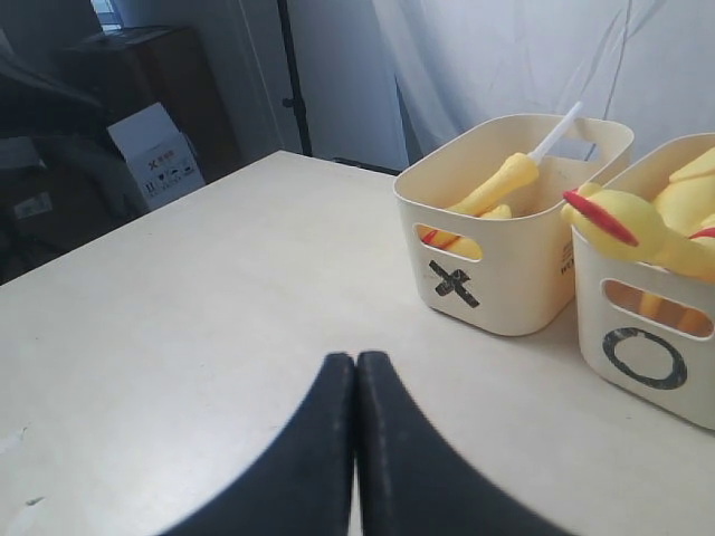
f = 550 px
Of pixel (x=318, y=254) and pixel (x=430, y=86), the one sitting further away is pixel (x=430, y=86).
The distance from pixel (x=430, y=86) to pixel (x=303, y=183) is 35.6 cm.
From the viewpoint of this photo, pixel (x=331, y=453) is 7.8 cm away.
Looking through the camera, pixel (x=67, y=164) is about 201.9 cm away.
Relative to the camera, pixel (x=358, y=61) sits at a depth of 143.1 cm.
